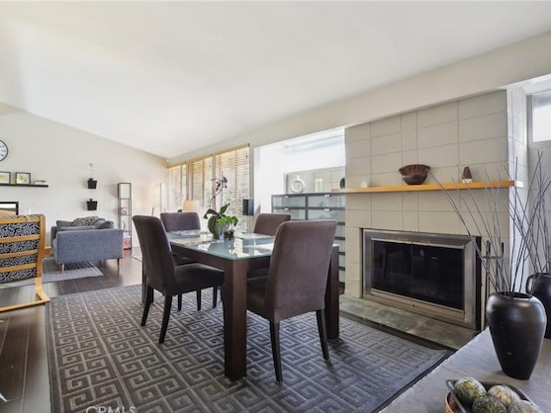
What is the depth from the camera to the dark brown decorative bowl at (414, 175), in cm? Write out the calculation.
Opposite edges: (398, 170), (430, 170)
Actual span across the view ~ 30.3 cm
Span in pixels = 430 - 398 = 32 px
Focal length ~ 300 px
Depth = focal length * actual span / span in pixels = 300 * 30.3 / 32 = 284.1 cm
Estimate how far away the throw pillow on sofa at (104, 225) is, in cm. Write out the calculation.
Opposite edges: (95, 225), (114, 224)
Actual span across the view ~ 33.4 cm
Span in pixels = sqrt((114 - 95)**2 + (225 - 224)**2) = 19 px
Depth = focal length * actual span / span in pixels = 300 * 33.4 / 19 = 527.4 cm
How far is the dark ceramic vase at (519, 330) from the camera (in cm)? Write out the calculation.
Opposite edges: (515, 292), (516, 379)
Actual span across the view ~ 30.6 cm
Span in pixels = sqrt((516 - 515)**2 + (379 - 292)**2) = 87 px
Depth = focal length * actual span / span in pixels = 300 * 30.6 / 87 = 105.5 cm
